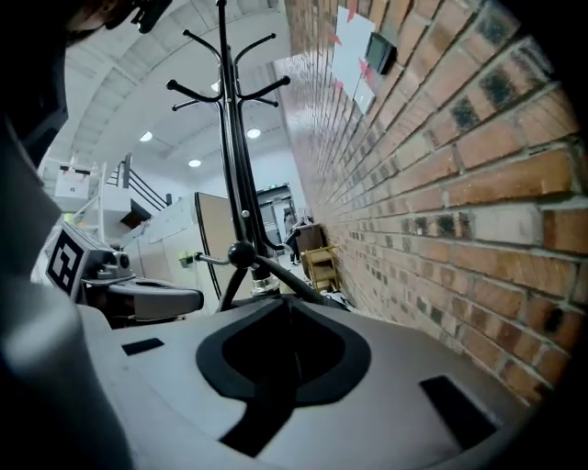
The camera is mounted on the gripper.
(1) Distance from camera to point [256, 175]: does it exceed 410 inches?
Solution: no
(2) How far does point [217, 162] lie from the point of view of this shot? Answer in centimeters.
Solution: Approximately 457.1 centimeters.
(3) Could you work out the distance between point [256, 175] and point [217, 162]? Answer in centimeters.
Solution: About 175.2 centimeters apart.
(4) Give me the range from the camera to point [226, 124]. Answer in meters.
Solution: That's 0.215 meters.
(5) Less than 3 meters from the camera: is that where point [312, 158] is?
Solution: yes
